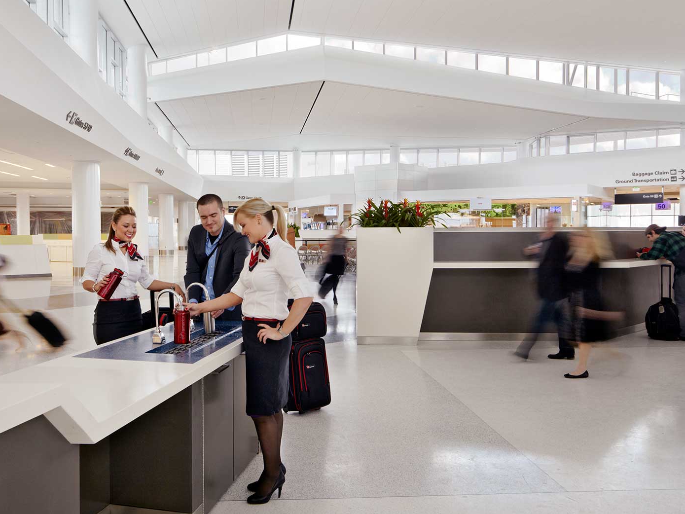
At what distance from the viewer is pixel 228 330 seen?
3.40 m

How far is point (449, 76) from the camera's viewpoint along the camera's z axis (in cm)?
1968

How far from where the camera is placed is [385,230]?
7.12 meters

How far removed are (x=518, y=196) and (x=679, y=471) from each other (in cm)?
2252

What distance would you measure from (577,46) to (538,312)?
1465 cm

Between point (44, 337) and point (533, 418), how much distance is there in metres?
4.48

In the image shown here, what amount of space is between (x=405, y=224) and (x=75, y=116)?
7538 millimetres

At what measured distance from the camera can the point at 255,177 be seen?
36.9 m

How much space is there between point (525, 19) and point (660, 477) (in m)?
15.5

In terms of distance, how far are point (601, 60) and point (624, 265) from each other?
1581 cm

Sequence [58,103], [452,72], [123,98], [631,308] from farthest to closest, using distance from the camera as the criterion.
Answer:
[452,72]
[123,98]
[58,103]
[631,308]

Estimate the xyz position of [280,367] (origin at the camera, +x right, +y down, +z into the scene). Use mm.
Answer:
(-327, 574, 2869)

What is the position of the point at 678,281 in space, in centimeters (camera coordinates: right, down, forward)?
(447, 33, 791)

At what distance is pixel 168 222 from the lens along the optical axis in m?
29.6

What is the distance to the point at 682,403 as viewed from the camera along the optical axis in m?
4.86

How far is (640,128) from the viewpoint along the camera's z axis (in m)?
26.8

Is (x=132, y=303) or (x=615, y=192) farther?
(x=615, y=192)

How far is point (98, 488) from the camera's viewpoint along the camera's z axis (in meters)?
2.49

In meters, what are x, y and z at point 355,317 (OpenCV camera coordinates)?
(0.20, 0.98, 9.10)

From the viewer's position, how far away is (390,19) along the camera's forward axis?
16.6 meters

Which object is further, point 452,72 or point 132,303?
point 452,72

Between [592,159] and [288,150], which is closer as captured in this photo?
[592,159]

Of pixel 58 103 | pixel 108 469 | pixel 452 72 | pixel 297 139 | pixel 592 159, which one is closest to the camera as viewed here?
pixel 108 469
